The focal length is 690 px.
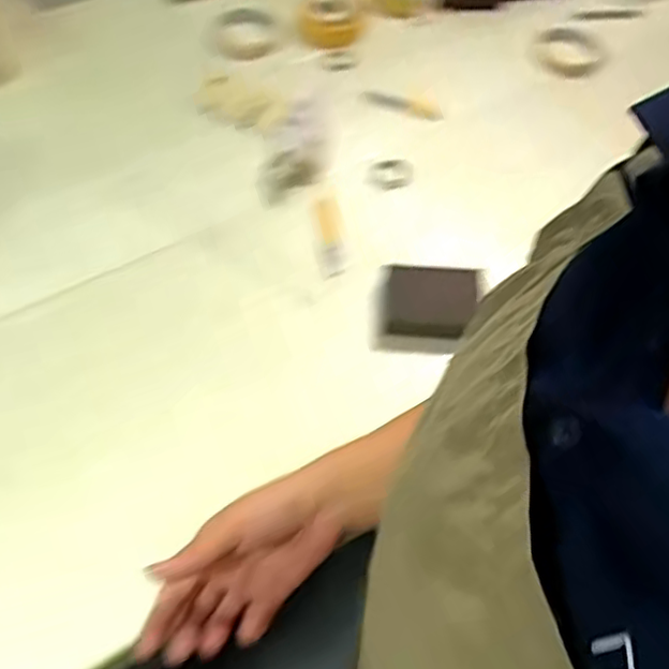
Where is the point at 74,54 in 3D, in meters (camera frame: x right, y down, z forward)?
(-0.296, -0.319, 0.783)

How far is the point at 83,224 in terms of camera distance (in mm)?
747

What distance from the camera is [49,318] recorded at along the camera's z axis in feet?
2.168

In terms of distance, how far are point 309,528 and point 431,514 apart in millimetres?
202

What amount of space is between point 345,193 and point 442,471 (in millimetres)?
513

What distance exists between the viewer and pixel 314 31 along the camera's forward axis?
81.7 cm

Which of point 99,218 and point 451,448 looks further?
point 99,218

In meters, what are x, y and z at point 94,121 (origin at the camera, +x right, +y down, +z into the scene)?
(-0.277, -0.246, 0.795)

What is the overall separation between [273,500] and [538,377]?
0.786 feet

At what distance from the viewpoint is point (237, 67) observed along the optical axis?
776 mm

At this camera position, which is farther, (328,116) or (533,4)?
(533,4)

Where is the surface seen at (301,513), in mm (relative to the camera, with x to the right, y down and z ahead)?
(-20, 109, 421)

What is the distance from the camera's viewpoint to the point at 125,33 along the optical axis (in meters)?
0.808

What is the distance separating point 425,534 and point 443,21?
76.7 centimetres

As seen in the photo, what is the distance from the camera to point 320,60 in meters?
0.785

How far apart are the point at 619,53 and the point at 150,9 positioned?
0.558 metres

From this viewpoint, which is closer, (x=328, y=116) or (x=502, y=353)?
(x=502, y=353)

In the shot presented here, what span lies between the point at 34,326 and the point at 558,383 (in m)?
0.568

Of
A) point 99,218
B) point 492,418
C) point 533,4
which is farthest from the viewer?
point 533,4

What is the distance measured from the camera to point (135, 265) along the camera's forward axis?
673mm

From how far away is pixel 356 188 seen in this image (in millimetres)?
722

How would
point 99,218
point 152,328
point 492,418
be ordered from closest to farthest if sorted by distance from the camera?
point 492,418 < point 152,328 < point 99,218

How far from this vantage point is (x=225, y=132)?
748 millimetres
